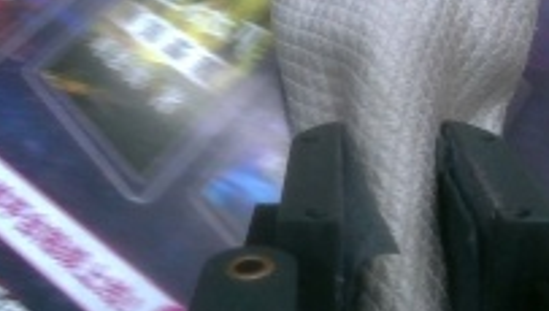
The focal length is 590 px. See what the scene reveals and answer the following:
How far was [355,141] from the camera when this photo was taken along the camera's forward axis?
0.285ft

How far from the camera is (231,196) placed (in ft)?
0.390

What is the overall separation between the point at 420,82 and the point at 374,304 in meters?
0.033

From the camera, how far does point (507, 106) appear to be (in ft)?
0.411

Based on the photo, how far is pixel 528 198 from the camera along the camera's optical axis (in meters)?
0.069

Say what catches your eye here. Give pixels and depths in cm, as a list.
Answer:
- white cloth (401, 52): 8.6 cm

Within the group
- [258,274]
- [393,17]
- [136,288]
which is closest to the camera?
[258,274]

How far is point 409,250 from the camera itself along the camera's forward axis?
78mm

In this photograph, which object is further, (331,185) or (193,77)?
(193,77)

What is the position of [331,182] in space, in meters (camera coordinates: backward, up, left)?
(-0.075, -0.003, -0.007)

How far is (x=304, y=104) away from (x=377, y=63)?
22 millimetres

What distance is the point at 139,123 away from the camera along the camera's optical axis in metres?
0.127

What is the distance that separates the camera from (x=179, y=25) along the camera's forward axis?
0.448 feet

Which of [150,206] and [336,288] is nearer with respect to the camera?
[336,288]

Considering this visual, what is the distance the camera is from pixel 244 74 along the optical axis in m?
0.130

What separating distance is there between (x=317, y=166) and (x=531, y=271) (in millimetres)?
30

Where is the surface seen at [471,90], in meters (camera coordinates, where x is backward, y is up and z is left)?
(-0.096, 0.011, -0.033)

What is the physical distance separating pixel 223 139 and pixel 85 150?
0.092 feet
